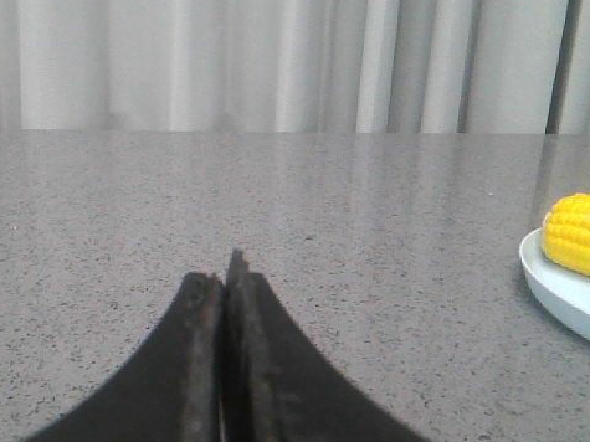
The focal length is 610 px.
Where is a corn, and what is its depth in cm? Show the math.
Pixel: (583, 226)
Opposite edges: (583, 194), (583, 273)
Span in the image = 273 − 194 = 79 px
Real span ≈ 4.9 cm
Depth = focal length × real span ÷ span in the image = 610 × 4.9 ÷ 79 = 37.8 cm
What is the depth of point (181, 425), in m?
0.07
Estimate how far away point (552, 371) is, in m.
0.29
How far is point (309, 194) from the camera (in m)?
0.53
